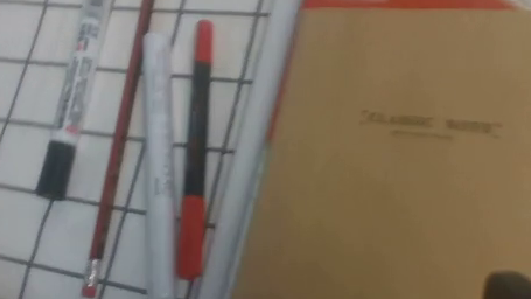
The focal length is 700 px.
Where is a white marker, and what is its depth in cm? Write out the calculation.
Position in the image: (156, 46)
Edges: (158, 34), (161, 298)
Span in pixels = √((161 - 158)² + (298 - 34)²) = 264 px
Physical span ≈ 14.3 cm
Distance = focal length · physical span / span in pixels = 700 · 14.3 / 264 = 37.9 cm
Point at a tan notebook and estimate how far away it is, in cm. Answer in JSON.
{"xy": [447, 140], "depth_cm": 29.8}
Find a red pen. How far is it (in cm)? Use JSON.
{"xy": [193, 203], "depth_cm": 34.5}
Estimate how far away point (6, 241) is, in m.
0.390
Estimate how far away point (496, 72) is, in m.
0.299
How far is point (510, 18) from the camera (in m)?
0.304
